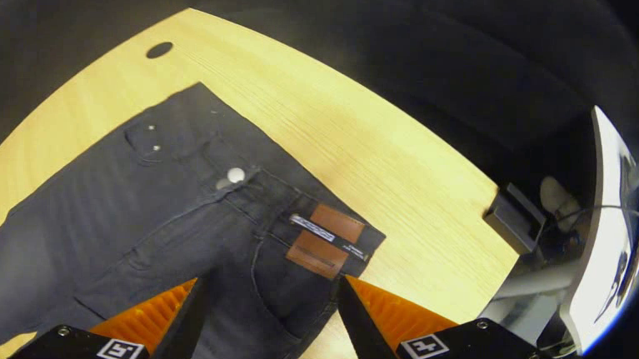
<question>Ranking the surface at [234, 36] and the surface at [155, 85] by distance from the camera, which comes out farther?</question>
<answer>The surface at [234, 36].</answer>
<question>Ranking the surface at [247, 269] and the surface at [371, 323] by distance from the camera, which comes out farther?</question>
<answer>The surface at [247, 269].</answer>
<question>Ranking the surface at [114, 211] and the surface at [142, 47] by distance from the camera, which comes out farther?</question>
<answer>The surface at [142, 47].</answer>
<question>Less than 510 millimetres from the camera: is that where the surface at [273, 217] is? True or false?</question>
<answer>True.</answer>
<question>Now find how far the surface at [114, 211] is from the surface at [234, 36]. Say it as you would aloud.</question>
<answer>Three hundred seventy millimetres.</answer>
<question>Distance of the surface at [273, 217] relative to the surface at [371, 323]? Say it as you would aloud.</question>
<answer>One hundred forty-five millimetres.</answer>
